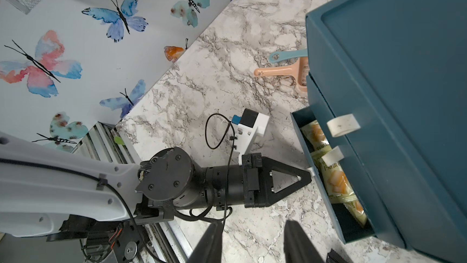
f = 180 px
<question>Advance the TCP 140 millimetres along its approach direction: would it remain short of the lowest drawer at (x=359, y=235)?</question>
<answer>Nope</answer>
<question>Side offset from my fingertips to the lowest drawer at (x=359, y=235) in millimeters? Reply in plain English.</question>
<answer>The side offset from the fingertips to the lowest drawer at (x=359, y=235) works out to 139 millimetres right.</answer>
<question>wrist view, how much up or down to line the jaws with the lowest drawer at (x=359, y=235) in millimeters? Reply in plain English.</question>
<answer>In the gripper's frame, the lowest drawer at (x=359, y=235)'s up/down displacement from the approach line is 127 millimetres down.</answer>
